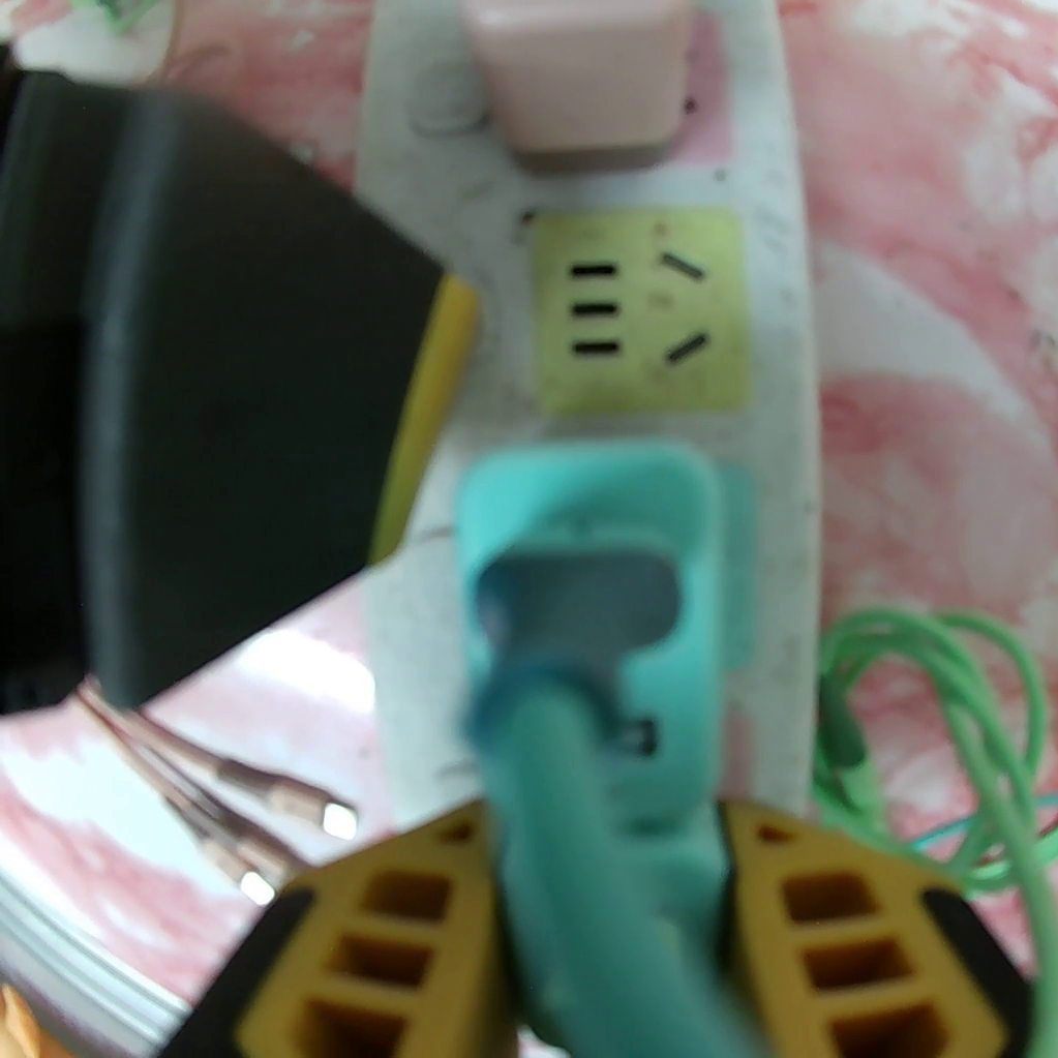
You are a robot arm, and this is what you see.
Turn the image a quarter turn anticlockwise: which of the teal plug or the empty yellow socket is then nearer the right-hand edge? The teal plug
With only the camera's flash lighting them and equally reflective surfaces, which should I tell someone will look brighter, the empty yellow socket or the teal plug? The teal plug
